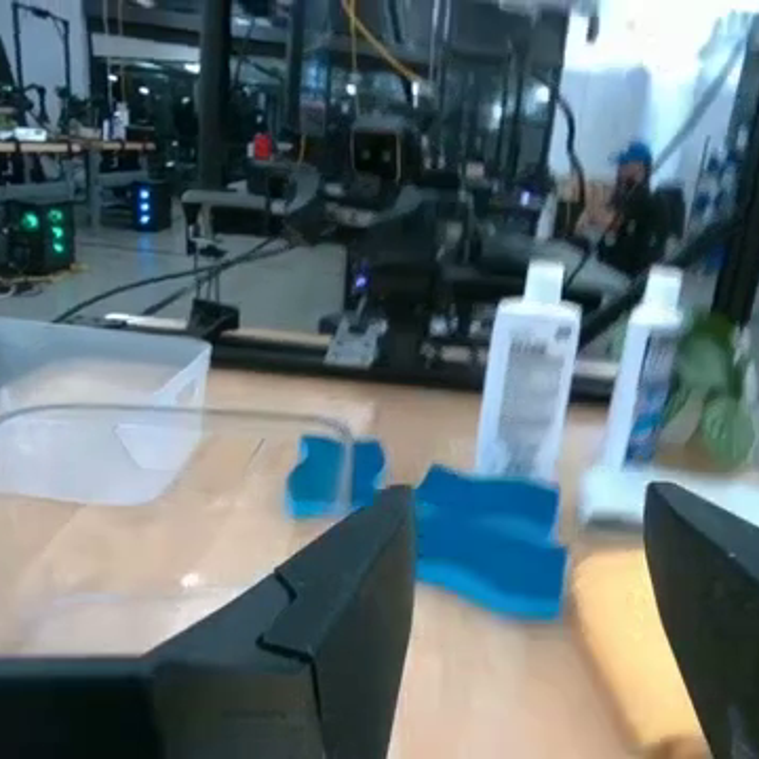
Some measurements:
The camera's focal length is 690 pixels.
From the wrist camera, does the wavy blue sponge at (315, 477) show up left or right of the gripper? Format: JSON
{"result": "left"}
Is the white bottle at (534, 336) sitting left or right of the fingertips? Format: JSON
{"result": "right"}
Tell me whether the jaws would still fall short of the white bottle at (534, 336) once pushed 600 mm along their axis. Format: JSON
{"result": false}
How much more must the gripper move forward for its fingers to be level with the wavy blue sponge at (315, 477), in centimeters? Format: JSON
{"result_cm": 34.0}
